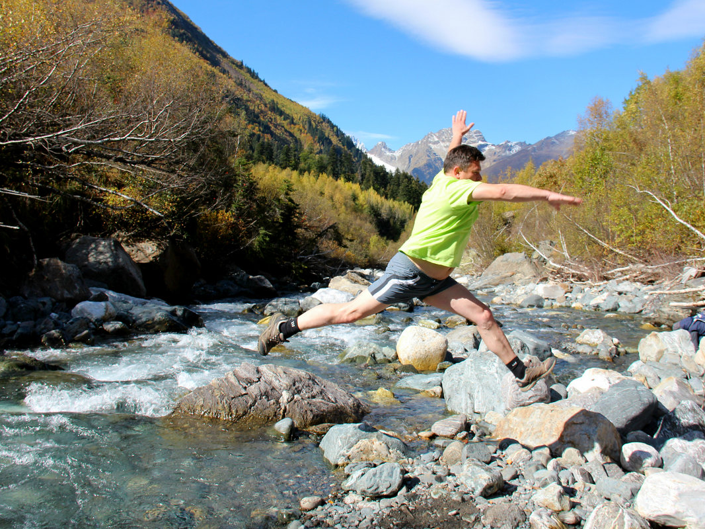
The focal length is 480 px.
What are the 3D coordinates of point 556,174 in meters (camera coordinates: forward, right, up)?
(47.16, 20.18, 8.87)

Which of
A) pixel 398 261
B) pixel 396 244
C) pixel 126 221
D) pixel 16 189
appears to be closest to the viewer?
pixel 398 261

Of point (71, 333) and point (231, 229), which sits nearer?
point (71, 333)

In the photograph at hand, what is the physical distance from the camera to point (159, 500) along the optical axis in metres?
3.75

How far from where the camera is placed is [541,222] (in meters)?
31.2

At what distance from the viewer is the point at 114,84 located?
72.1 feet

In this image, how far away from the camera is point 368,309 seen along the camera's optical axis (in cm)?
417

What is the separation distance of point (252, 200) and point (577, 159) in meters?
24.8

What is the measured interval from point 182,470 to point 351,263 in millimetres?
35835

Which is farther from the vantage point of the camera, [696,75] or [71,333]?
[696,75]

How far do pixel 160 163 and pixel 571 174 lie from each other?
3176 centimetres

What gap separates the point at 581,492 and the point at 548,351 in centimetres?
528

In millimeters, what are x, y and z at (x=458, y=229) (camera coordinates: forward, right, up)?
(3904, 869, 288)

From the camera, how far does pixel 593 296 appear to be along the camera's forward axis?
17.8 meters

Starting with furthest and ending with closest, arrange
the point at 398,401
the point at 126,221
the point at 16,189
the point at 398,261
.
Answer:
the point at 126,221, the point at 16,189, the point at 398,401, the point at 398,261

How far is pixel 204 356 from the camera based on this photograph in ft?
29.4

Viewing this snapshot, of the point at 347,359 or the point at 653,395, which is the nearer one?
the point at 653,395

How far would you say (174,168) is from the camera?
19.1m

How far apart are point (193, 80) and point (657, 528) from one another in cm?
2850

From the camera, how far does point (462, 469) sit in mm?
4143

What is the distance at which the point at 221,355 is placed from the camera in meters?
9.23

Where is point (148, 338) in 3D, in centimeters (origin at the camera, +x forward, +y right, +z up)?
(1057, -441, -160)

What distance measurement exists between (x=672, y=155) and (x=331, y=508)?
2125 centimetres
